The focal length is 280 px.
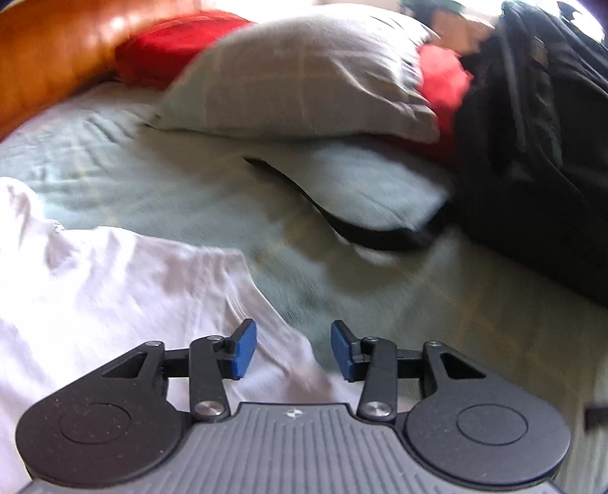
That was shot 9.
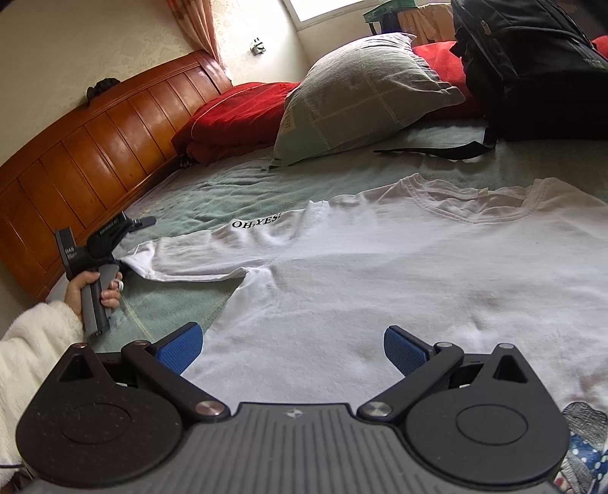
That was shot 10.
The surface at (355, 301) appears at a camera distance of 24.0 centimeters.
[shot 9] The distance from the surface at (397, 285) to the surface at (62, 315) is 25.9 centimeters.
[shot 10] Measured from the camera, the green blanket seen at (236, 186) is 63.0 centimeters away.
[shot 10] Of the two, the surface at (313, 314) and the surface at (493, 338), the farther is the surface at (313, 314).
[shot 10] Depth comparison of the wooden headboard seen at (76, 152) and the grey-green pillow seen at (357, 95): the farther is the wooden headboard.
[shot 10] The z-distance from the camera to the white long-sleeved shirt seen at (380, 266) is 25.8 centimeters.
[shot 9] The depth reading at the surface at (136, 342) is 15.6 centimeters.
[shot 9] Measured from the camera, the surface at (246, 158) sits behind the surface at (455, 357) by 23.3 centimeters.
